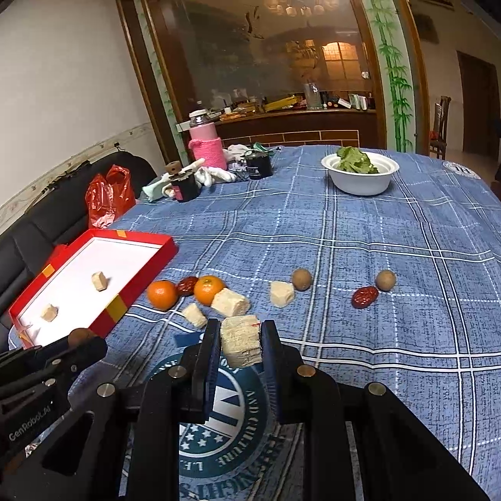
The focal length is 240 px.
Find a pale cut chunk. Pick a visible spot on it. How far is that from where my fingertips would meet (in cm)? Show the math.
Where the fingertips would meet: pixel (241, 330), depth ~ 12.9 cm
Pale cut chunk: pixel (241, 340), depth ~ 11.2 cm
Ahead = object depth - fingertip depth = 11.2 - 12.9 = -1.7 cm
Right of the fingertips ~ 0.0 cm
Down from the fingertips ~ 0.0 cm
Distance = sqrt(ahead**2 + right**2 + down**2) = sqrt((-1.7)**2 + 0.0**2 + 0.0**2) = 1.7 cm
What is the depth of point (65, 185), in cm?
105.5
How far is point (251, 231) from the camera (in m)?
0.346
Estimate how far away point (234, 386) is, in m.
0.175
